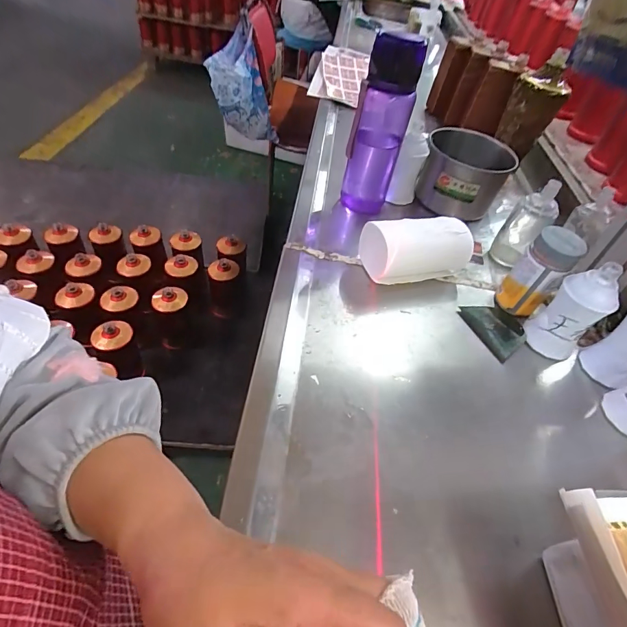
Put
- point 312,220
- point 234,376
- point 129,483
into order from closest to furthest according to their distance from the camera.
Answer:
point 129,483 < point 312,220 < point 234,376

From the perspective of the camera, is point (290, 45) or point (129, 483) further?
point (290, 45)

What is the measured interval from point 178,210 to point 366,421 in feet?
5.293

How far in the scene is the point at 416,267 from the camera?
506 millimetres

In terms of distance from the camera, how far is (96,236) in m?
1.118

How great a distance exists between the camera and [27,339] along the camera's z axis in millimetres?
259

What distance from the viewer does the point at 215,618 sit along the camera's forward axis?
155 mm

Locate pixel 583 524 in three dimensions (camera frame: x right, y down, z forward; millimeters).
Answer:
(158, 123, 229)

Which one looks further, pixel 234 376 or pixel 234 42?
pixel 234 42

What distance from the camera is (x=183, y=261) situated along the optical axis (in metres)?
1.061

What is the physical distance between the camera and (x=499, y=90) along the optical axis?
0.808 meters

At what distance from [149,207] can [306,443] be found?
1.706 metres

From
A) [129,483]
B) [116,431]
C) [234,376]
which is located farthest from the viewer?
[234,376]

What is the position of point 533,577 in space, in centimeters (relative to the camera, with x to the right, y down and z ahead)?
(17.0, 20.4, 30.3)

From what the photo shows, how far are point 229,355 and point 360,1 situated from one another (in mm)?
1752

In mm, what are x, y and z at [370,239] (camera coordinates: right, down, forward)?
(70, -91, 481)

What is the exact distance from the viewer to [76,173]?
5.408 feet

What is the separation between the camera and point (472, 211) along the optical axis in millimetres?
629

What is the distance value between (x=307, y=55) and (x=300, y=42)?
10.4cm

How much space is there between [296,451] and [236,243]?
892 mm

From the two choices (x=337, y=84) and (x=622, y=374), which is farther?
(x=337, y=84)

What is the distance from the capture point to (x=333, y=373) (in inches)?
15.91

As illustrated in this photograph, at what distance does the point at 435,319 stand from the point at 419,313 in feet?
0.072
